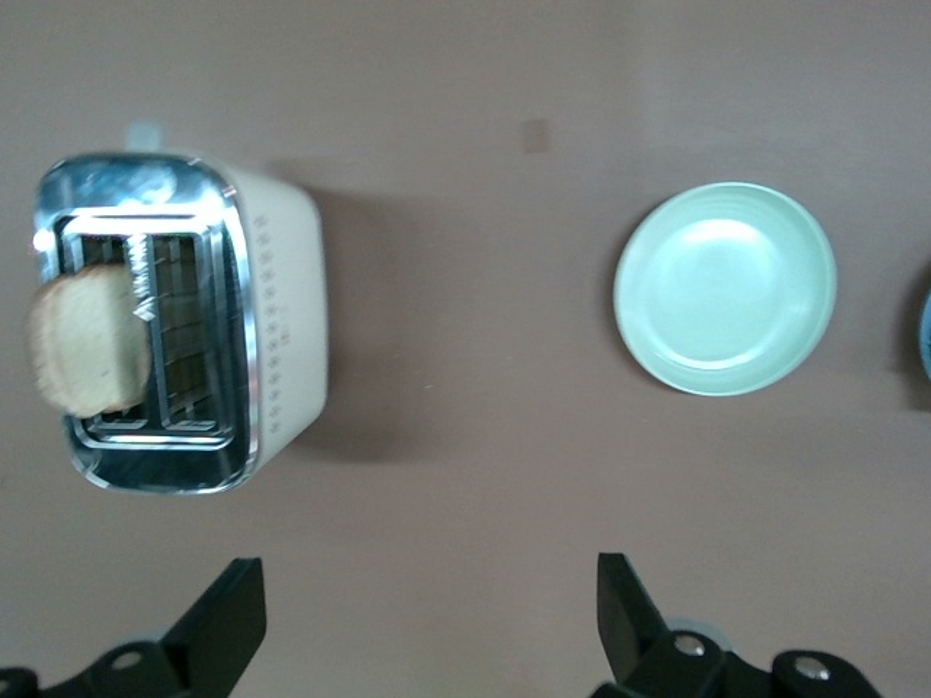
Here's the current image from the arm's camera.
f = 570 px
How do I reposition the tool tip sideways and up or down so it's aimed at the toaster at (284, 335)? 0.138 meters to the left and 0.053 meters up
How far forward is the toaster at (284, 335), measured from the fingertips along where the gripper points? 0.289 meters
